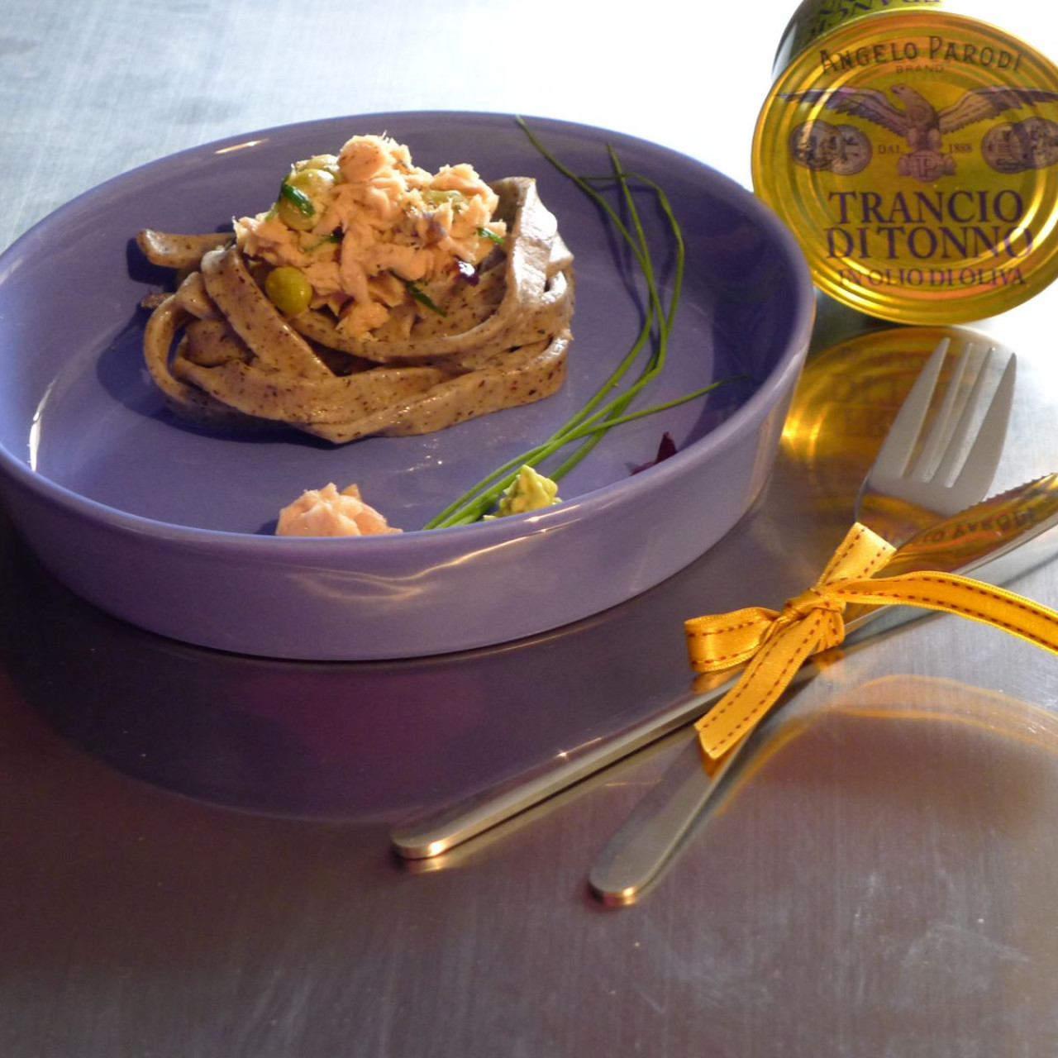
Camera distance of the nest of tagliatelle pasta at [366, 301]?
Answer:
53 cm
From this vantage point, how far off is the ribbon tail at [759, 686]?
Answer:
42 cm
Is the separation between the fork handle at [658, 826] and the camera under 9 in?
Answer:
no
